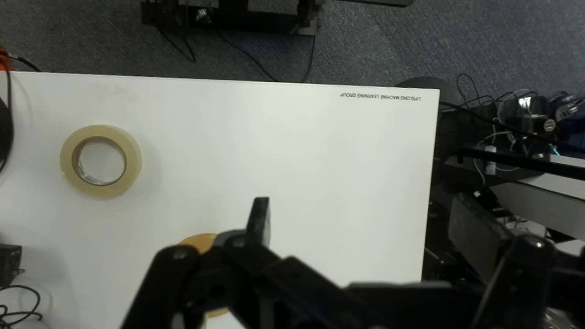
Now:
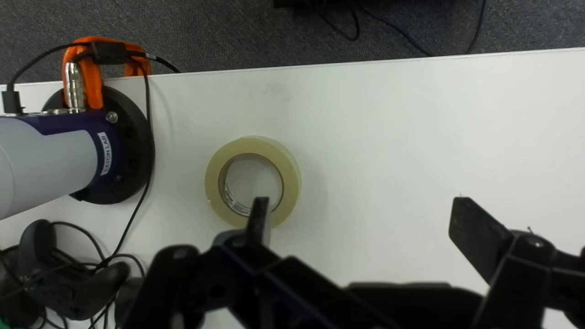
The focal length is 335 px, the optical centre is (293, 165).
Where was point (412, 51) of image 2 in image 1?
[262, 75]
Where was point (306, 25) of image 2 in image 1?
[174, 43]
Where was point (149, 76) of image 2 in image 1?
[11, 72]
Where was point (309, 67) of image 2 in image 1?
[147, 78]
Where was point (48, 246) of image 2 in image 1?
out of view
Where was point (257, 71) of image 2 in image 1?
[107, 78]
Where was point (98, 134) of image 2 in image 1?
out of view
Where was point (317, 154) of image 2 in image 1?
[154, 140]
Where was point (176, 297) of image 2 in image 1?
on the gripper
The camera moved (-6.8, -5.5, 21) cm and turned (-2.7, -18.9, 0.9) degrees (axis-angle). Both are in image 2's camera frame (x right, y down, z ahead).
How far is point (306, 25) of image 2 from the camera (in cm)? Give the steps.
In image 1: (174, 43)
Lens distortion: small
Corrected for the turn = (174, 43) rotated by (2.7, 18.9, -0.9) degrees = (286, 34)
Shift in x = 286 - 306 = -20 px
Pixels from centre = 286 - 293 = -7 px
Depth = (focal length · move right - pixels from centre · move ahead) / shift = (335 · (-6.8) - (-7) · 21) / (-20) = (-2278 - (-147)) / (-20) = -2131 / (-20) = 106.5 cm
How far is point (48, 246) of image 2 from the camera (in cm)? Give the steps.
In image 1: out of view, so can't triangulate
Estimated depth ≈ 48.4 cm
